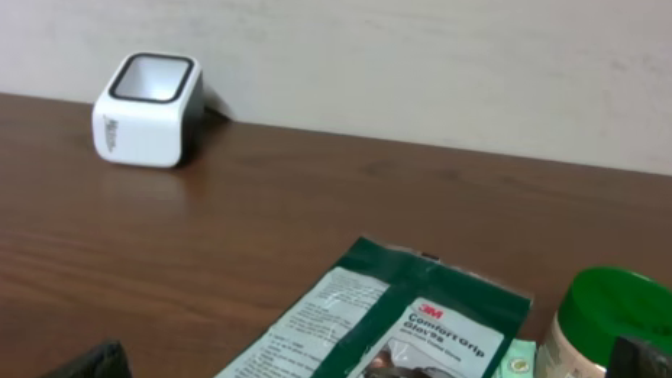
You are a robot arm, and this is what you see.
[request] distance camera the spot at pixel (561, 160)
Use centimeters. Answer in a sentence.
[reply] Along the camera's viewing axis, the spot at pixel (561, 160) is 60.9 cm out.
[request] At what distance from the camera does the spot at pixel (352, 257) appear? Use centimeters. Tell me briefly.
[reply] The depth of the spot at pixel (352, 257) is 36.4 cm.
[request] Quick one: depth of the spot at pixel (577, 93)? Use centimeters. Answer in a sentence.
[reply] In this image, the depth of the spot at pixel (577, 93) is roughly 56.6 cm.
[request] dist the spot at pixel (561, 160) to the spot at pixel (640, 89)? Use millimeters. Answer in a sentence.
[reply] The spot at pixel (640, 89) lies at a distance from the spot at pixel (561, 160) of about 123 mm.
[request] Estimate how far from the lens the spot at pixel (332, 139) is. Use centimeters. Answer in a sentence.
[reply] The spot at pixel (332, 139) has a depth from the camera of 60.7 cm.
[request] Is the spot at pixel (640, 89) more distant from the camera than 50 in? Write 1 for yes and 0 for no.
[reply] 0
